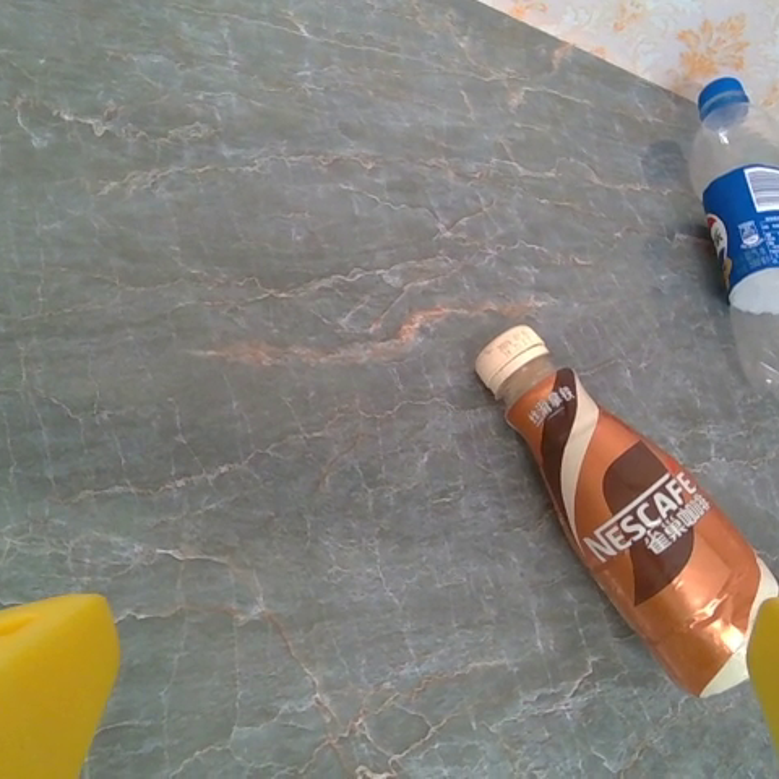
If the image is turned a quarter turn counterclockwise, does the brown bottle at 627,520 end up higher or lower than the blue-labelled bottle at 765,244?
lower
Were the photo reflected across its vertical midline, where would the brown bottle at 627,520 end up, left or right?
left
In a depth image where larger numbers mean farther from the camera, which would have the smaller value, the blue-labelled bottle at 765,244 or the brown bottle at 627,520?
the brown bottle
